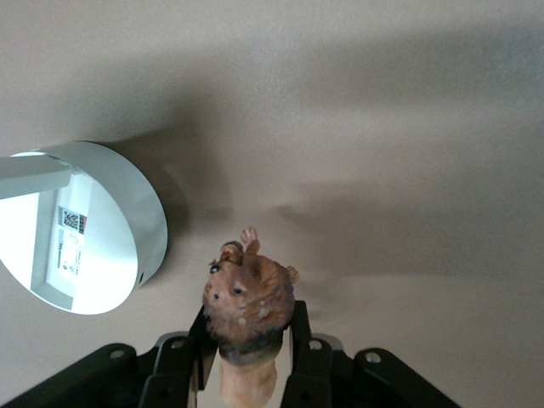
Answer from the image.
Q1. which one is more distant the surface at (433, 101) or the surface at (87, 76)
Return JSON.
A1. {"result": "surface at (87, 76)"}

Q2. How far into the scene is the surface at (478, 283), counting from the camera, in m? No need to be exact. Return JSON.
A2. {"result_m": 0.20}

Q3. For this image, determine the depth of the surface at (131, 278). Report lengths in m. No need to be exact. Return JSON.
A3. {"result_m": 0.21}

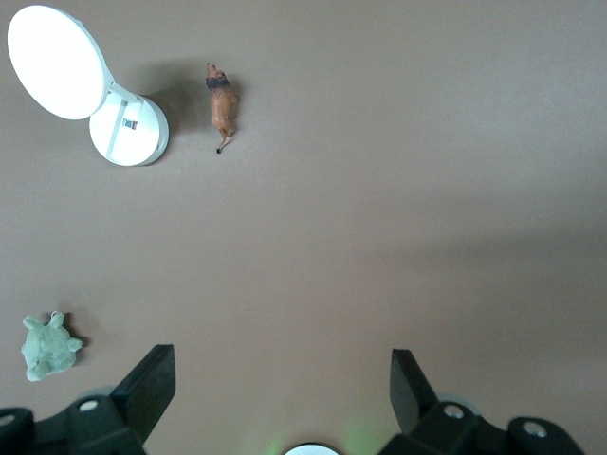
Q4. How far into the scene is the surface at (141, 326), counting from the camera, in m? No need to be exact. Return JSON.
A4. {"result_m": 0.69}

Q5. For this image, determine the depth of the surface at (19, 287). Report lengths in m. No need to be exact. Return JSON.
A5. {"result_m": 0.69}

